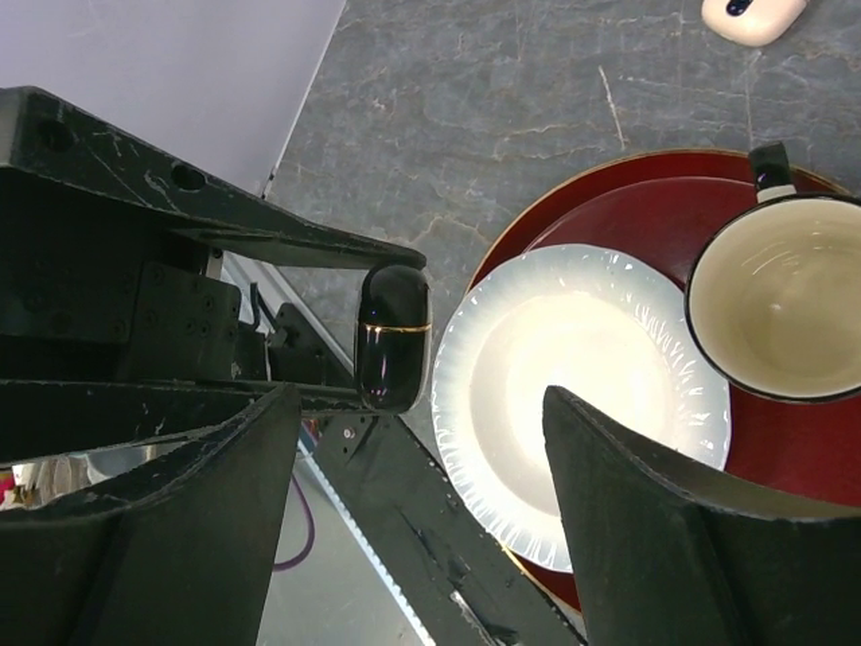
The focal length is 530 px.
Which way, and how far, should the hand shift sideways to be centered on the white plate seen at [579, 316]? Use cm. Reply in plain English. For the fingers to line up with the white plate seen at [579, 316], the hand should shift 10.6cm to the right.
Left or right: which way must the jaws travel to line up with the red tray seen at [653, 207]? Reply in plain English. Compared with the jaws, the red tray seen at [653, 207] is off to the right.
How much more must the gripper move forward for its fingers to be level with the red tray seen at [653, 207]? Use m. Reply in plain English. For the fingertips to be even with the red tray seen at [653, 207], the arm must advance 0.201m.
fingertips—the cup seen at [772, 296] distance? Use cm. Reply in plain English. The distance separating the cup seen at [772, 296] from the fingertips is 24.4cm.
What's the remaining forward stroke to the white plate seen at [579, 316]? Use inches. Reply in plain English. For the fingertips to be even with the white plate seen at [579, 316], the arm must advance 6.1in.
